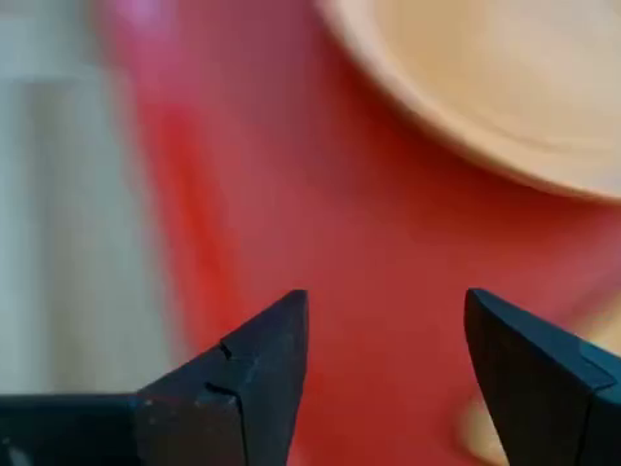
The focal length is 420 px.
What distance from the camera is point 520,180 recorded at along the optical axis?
0.17 metres

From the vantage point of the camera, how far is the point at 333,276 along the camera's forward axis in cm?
16.1

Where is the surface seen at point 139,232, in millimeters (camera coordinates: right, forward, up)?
(-65, 166, 0)

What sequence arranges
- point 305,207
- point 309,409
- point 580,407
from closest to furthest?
point 580,407 → point 309,409 → point 305,207

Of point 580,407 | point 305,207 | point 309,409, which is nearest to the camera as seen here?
point 580,407

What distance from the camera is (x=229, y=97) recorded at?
0.608ft

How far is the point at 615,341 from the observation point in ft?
0.52

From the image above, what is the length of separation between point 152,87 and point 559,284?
7.51 inches

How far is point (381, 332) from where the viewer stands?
155 mm

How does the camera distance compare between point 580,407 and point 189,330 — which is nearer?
point 580,407

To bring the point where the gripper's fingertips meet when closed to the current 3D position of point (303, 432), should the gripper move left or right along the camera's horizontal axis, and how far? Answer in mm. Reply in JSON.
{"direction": "left", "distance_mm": 23}

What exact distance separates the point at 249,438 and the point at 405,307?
0.11m

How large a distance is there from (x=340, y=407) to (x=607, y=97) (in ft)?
0.62

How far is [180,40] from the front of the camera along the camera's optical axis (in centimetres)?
19.3

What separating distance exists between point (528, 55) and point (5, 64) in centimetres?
23.5

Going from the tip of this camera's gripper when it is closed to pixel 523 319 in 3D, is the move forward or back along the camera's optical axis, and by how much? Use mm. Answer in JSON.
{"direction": "back", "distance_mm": 26}

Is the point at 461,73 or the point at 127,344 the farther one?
the point at 461,73

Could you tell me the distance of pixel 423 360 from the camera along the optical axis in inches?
5.99

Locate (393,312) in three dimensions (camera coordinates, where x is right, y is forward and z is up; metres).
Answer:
(0.032, 0.157, -0.030)

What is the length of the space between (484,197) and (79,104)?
6.92 inches

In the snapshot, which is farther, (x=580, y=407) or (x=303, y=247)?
(x=303, y=247)

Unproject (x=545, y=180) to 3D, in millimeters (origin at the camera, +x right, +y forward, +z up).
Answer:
(94, 160, 21)

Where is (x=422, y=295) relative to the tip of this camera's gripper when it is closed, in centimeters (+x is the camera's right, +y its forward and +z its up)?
(2.3, 5.3, -0.6)

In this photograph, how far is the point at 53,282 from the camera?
158 millimetres

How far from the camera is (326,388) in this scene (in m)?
0.15

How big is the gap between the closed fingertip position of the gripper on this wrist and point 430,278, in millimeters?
61

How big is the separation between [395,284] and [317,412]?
0.05 m
